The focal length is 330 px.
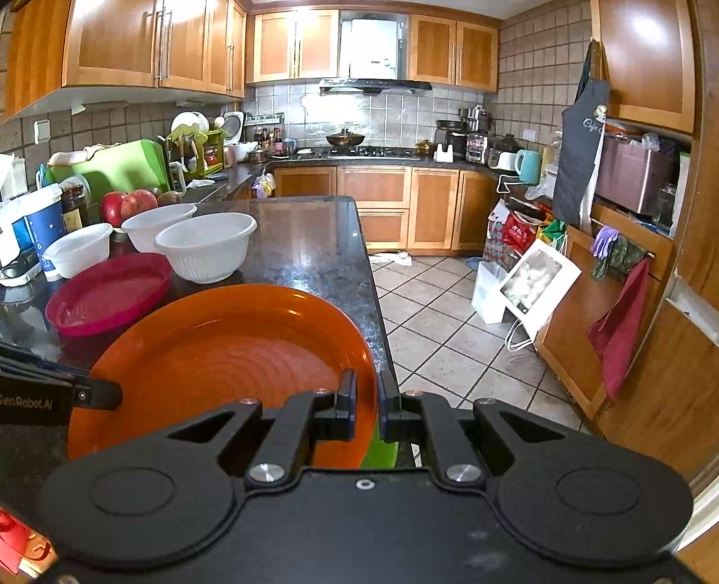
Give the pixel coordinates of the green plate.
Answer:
(380, 449)

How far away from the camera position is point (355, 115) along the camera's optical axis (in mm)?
2874

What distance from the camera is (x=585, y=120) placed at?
107.3 centimetres

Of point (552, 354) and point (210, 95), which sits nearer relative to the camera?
point (552, 354)

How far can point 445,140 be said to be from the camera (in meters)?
2.747

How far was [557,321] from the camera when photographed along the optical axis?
4.995ft

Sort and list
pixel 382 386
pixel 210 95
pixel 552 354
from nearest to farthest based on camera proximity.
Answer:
pixel 382 386
pixel 552 354
pixel 210 95

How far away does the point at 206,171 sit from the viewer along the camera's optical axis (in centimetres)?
184.6

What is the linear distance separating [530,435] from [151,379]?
19.3 cm

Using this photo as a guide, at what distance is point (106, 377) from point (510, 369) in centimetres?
185.1

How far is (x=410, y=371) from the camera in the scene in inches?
67.03

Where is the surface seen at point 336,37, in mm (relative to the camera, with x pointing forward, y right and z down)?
(2206, -263, -2198)

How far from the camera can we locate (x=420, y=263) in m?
2.883

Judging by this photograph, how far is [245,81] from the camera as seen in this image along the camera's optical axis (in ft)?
7.539

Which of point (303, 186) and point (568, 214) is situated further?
point (303, 186)

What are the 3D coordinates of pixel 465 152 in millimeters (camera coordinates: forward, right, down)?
(2681, 859, -1279)

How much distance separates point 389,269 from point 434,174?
879 mm

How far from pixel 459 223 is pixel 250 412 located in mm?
2990
